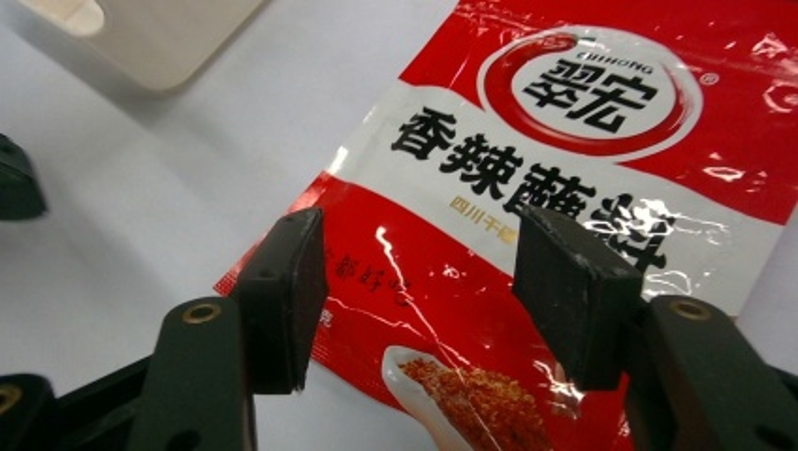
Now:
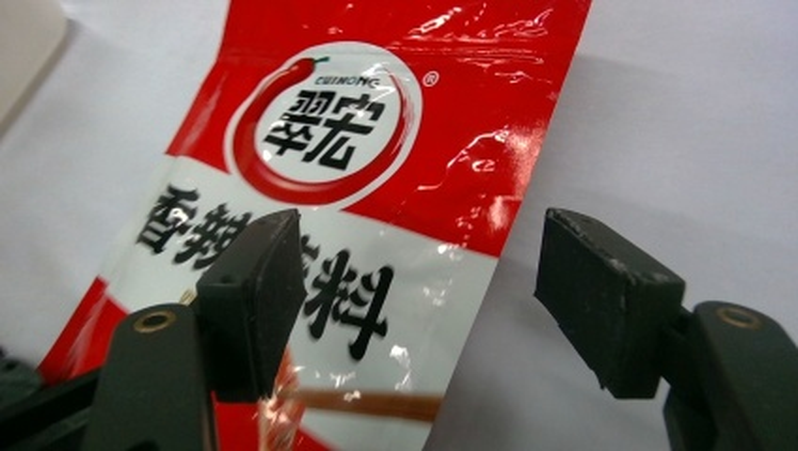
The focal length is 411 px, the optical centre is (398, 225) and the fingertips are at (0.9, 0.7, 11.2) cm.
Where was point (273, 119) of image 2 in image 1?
[531, 76]
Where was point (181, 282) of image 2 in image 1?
[452, 188]
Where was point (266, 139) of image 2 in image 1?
[524, 91]
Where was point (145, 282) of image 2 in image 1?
[413, 181]
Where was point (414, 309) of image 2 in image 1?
[695, 251]
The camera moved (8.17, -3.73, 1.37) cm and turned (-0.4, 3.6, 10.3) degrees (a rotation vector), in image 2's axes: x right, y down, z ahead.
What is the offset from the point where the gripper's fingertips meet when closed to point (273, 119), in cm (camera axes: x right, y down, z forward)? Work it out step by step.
In image 1: (531, 76)
Lens distortion: small
Without the rotation = (531, 76) rotated by (0.4, -3.6, -10.3) degrees = (475, 56)
Shift in x = 475 - 273 = 202 px
Pixels from centre = 475 - 398 = 77 px
Depth = (focal length * move right - pixels from centre * move ahead) / shift = (411 * 8.17 - 77 * 1.37) / 202 = (3357.87 - 105.49) / 202 = 3252.38 / 202 = 16.1 cm
Right of the camera = (x - centre x) * depth / focal length = (273 - 398) * 16.1 / 411 = -4.9 cm
Down from the camera = (y - centre y) * depth / focal length = (119 - 225) * 16.1 / 411 = -4.2 cm
Offset = (right, down, depth) - fingertips = (-4.9, -4.2, 16.1) - (0.9, 0.7, 11.2) = (-5.8, -4.9, 4.9) cm
Would closing now pinch that exact spot? no
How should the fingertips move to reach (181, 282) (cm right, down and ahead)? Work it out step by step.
In image 1: (452, 188)
Lens distortion: small
Without the rotation = (452, 188) rotated by (0.4, -3.6, -10.3) degrees = (418, 179)
Shift in x = 418 - 181 = 237 px
Pixels from centre = 418 - 398 = 20 px
Depth = (focal length * move right - pixels from centre * move ahead) / shift = (411 * 8.17 - 20 * 1.37) / 237 = (3357.87 - 27.4) / 237 = 3330.47 / 237 = 14.1 cm
Right of the camera = (x - centre x) * depth / focal length = (181 - 398) * 14.1 / 411 = -7.4 cm
Down from the camera = (y - centre y) * depth / focal length = (282 - 225) * 14.1 / 411 = 2.0 cm
Offset = (right, down, depth) - fingertips = (-7.4, 2.0, 14.1) - (0.9, 0.7, 11.2) = (-8.3, 1.3, 2.9) cm
Would closing now pinch that exact spot? no
